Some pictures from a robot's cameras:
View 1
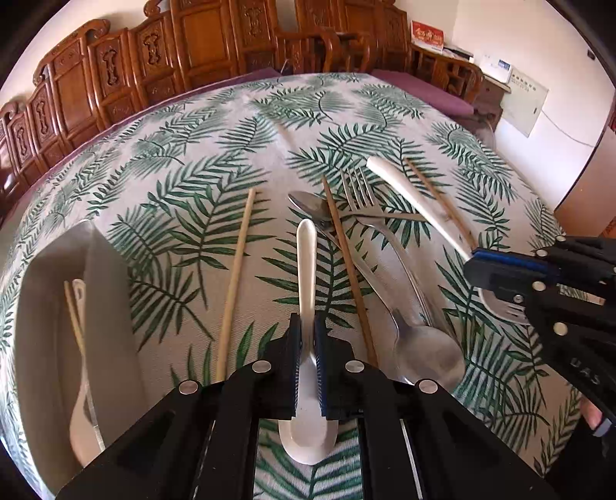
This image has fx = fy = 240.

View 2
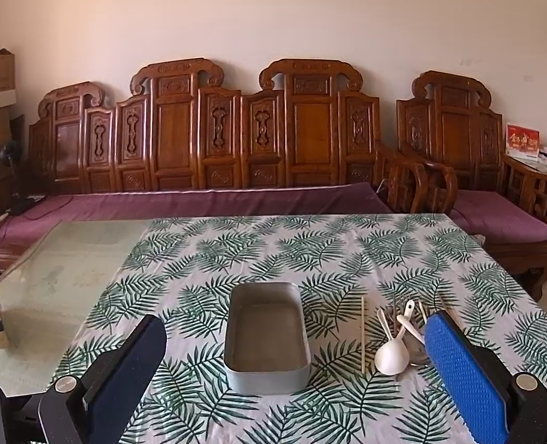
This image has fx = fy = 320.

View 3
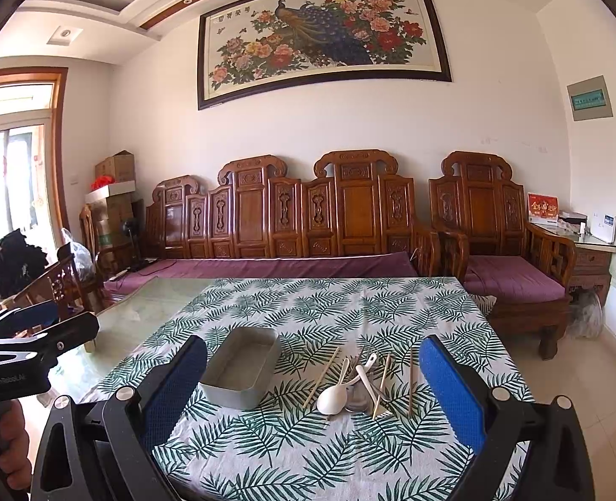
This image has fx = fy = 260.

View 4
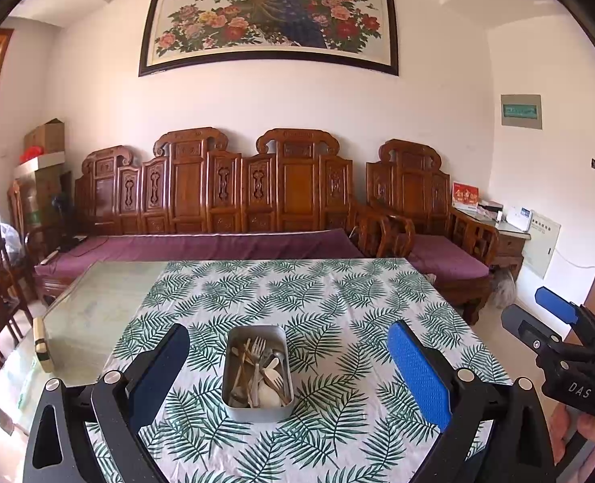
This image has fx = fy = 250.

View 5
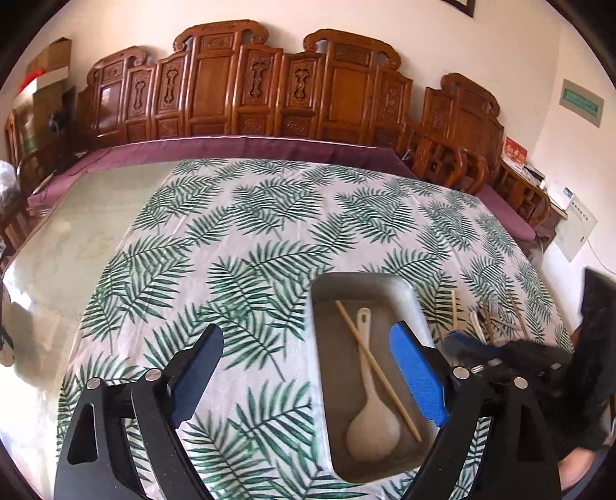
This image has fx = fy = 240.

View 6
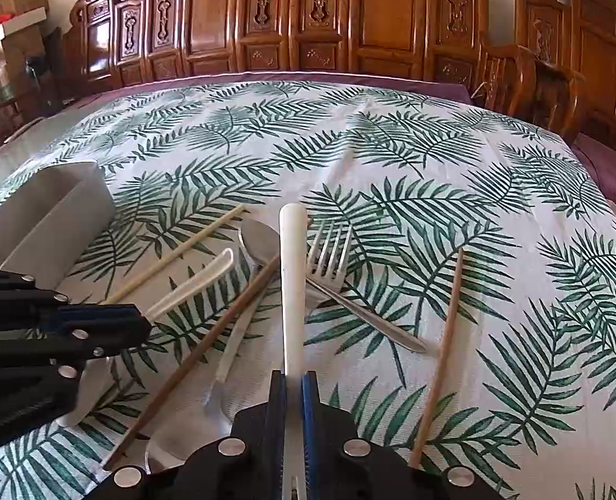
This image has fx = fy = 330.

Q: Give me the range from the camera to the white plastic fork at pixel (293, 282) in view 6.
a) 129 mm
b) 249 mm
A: a
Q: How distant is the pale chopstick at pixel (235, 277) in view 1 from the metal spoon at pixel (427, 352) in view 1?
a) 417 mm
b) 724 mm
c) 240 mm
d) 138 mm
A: d
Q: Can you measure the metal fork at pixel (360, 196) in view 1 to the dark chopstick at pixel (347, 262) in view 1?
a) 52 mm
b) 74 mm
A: b
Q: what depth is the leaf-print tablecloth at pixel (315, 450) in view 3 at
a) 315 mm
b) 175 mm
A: a
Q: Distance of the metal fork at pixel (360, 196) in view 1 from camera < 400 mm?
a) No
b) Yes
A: b
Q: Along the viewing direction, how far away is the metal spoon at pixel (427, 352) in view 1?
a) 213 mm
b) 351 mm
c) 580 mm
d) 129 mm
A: d
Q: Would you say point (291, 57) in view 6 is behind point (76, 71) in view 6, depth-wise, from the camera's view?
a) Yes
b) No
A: b
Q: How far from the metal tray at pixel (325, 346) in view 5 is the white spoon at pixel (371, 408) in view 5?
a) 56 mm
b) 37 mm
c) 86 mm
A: c
